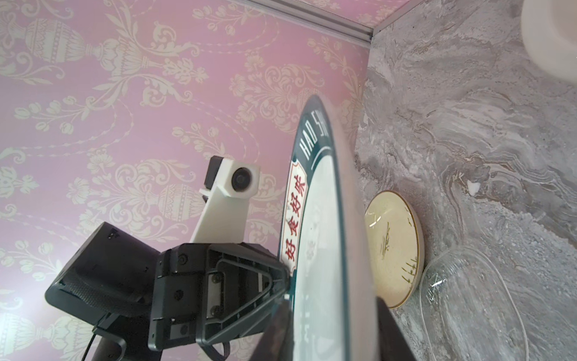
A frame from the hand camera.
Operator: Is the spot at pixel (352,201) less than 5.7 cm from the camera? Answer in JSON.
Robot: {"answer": false}
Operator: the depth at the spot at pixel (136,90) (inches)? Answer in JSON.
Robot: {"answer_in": 26.5}
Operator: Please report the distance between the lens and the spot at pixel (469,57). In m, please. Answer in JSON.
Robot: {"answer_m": 0.374}
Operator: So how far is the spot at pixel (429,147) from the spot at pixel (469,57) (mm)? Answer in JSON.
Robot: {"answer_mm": 138}
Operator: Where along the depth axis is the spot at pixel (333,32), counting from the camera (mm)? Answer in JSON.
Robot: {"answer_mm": 739}
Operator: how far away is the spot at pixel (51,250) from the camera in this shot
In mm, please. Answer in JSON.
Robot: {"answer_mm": 690}
